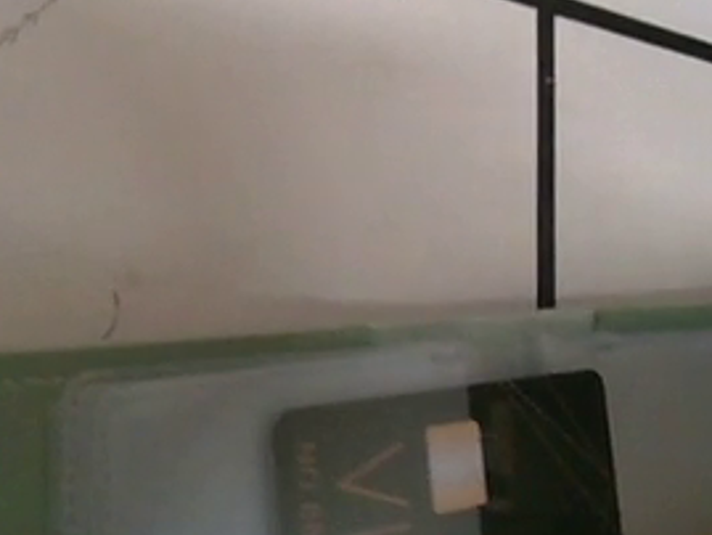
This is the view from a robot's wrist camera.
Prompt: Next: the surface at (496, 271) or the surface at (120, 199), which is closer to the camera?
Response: surface at (120, 199)

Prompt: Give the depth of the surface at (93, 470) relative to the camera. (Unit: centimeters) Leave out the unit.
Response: 11.8

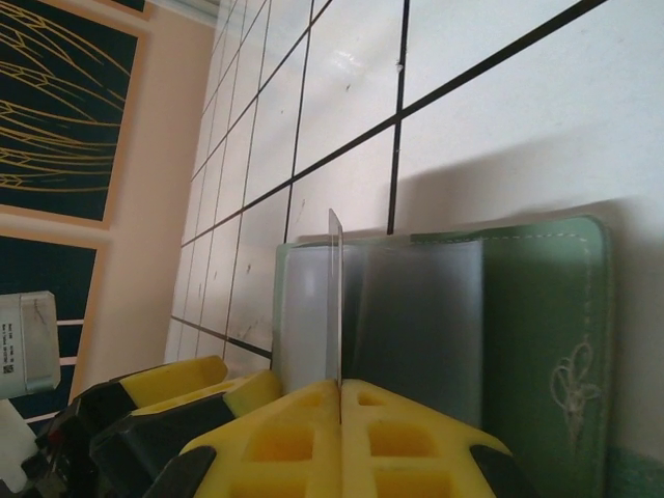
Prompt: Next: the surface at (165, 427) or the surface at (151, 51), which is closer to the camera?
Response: surface at (165, 427)

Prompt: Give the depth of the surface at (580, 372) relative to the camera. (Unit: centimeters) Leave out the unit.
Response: 7.7

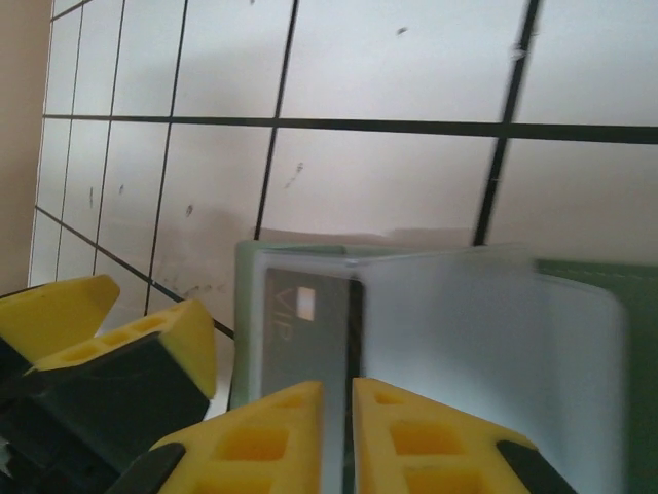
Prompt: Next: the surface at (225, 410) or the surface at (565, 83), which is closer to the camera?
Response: surface at (565, 83)

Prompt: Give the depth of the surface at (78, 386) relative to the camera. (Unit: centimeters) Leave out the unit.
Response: 11.6

